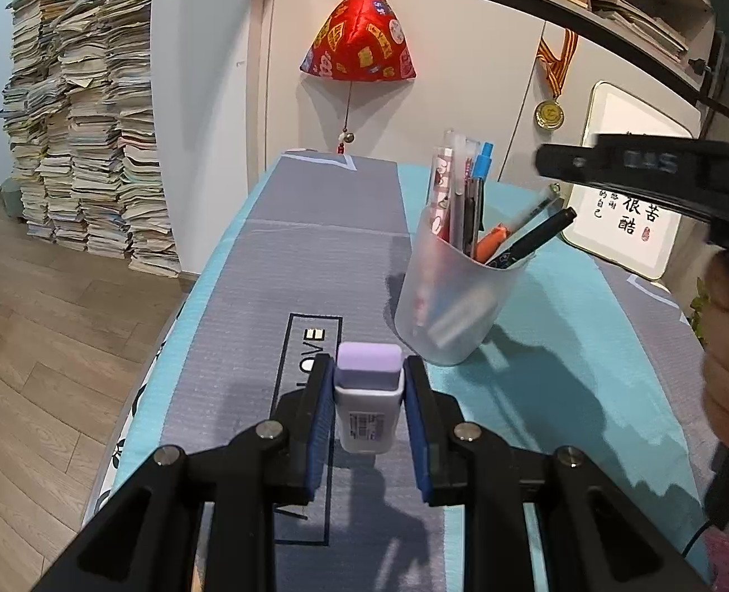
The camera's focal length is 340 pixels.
Does this frame include the purple-capped eraser? -> Yes.
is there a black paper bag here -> No.
Measure how far point <527, 293> and point <440, 22> are from each other. In centimetres, please. Round it. Say it as you would aloud. -> Fifty-two centimetres.
I need the actual distance from point <327, 481> to point <324, 51>, not the on-screen one. In centimetres, please. Round it. Say it as you would aloud. -> Fifty-seven centimetres.
Is the distance from the camera to point <218, 27> greater than the distance to the translucent plastic cup? Write "None" for anything that's not in the picture. -> Yes.
